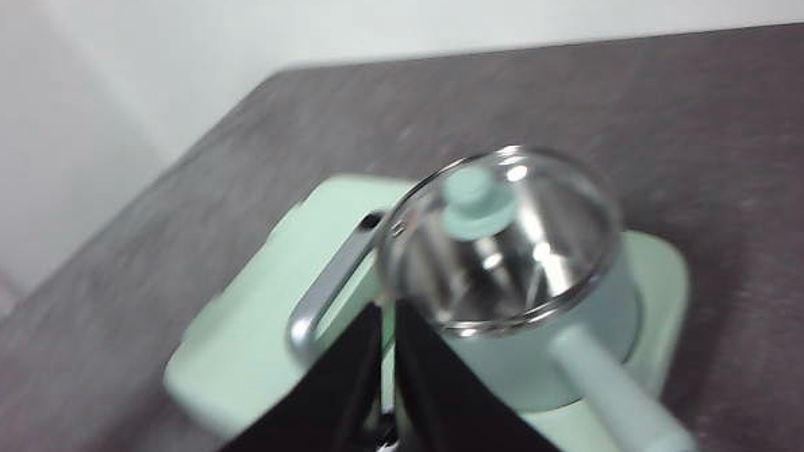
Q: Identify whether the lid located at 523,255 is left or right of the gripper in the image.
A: right
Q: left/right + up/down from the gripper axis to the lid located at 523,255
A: 9.2 centimeters right, 12.6 centimeters down
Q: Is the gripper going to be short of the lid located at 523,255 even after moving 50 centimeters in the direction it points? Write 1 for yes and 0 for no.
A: 0
